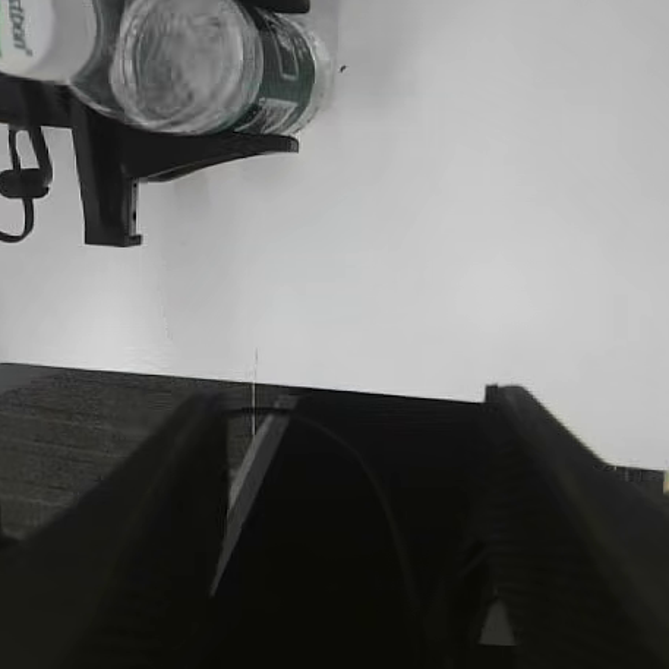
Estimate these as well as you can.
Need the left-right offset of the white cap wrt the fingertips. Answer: 8.8cm left.
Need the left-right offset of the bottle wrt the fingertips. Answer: 6.4cm left.
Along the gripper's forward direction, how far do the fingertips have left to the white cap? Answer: 11.9cm.
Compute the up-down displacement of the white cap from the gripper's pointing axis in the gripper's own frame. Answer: 6.0cm up.
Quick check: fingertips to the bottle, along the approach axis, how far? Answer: 15.8cm.
